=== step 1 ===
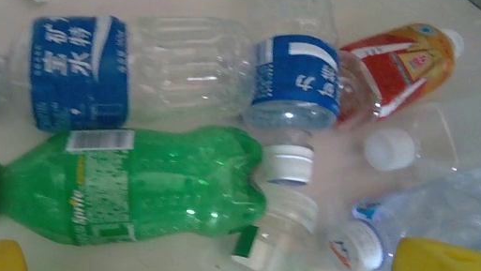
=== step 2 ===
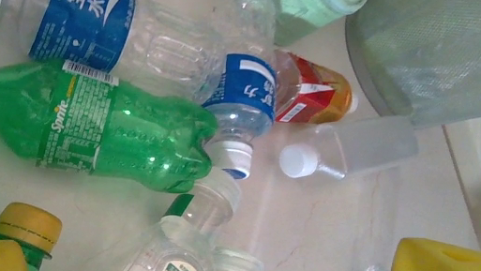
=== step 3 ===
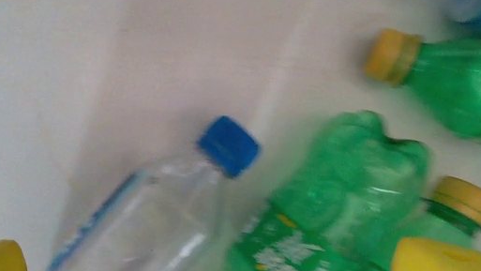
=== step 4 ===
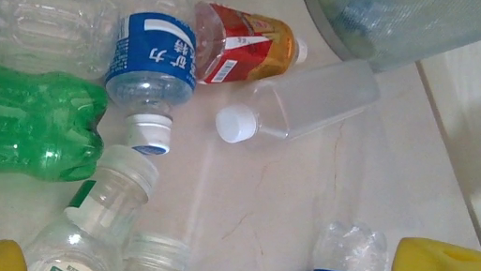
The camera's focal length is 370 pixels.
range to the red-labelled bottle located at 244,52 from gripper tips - 217 mm
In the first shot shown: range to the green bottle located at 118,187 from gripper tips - 86 mm
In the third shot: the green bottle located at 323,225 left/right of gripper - right
